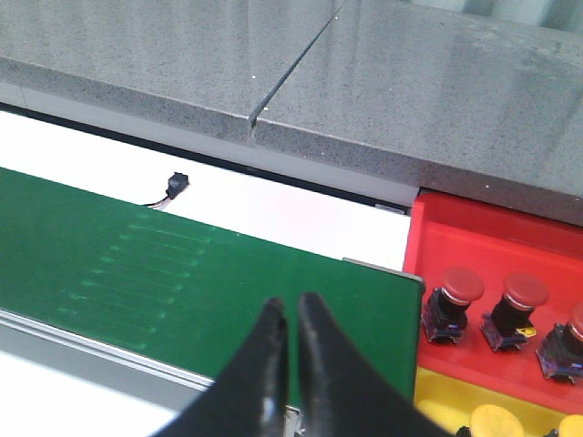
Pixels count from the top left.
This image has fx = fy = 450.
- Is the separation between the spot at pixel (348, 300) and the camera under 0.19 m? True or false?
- false
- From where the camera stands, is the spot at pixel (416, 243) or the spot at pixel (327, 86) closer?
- the spot at pixel (416, 243)
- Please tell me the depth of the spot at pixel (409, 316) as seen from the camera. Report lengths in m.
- 0.383 m
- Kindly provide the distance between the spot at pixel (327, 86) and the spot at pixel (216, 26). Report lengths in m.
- 0.270 m
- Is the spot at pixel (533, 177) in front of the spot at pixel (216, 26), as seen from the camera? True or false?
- true
